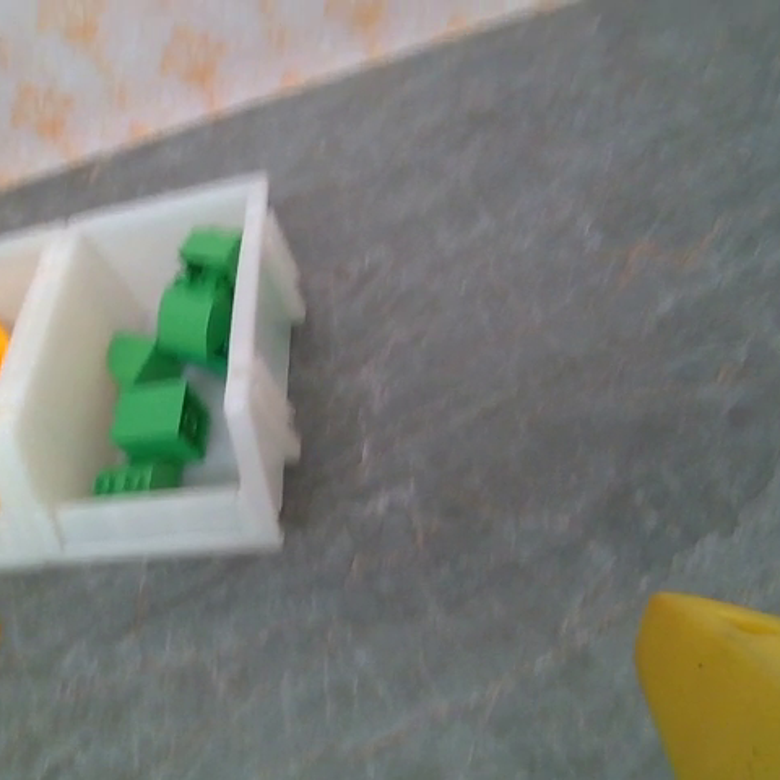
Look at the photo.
Question: Estimate the green lego at column 160, row 421's real width, not how big it looks in the image.
Answer: 0.048 m

Question: How far would I have to move to get from the green brick at column 150, row 475 to the green lego at column 160, row 421 in a straight line?
Answer: 0.026 m

Question: Range to the green brick at column 150, row 475?
Answer: 0.306 m

Question: Give me the range from the camera to the green lego at column 160, row 421.
Answer: 0.313 m

